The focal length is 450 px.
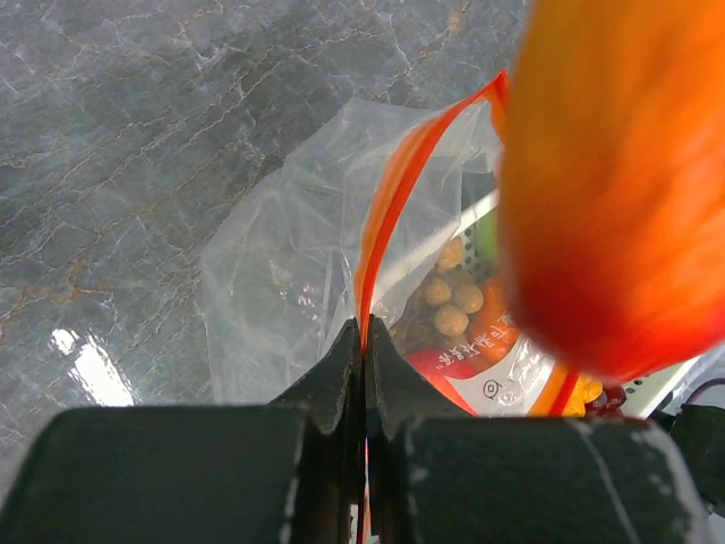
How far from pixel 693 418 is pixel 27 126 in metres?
0.548

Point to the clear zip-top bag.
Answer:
(289, 265)

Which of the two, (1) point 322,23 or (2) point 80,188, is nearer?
(2) point 80,188

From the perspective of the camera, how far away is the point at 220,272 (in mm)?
316

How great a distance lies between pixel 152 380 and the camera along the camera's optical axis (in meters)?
0.303

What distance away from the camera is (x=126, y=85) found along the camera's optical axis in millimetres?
285

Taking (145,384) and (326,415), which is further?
(145,384)

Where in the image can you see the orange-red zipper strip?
(391,210)

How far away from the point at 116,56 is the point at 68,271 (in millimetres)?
141

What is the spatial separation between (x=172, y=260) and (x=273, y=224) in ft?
0.242

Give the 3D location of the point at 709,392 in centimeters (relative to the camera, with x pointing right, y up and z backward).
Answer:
(42.1, -14.7, -54.4)

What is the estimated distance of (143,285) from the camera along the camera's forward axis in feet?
0.974

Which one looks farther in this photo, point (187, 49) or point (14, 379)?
point (187, 49)

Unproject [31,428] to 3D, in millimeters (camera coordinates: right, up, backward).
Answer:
(-213, -98, -277)

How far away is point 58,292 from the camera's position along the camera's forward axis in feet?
0.913

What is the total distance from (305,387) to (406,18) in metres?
0.357

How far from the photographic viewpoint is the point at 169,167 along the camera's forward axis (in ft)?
0.979

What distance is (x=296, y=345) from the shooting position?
334 mm

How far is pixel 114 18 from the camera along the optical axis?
0.280m
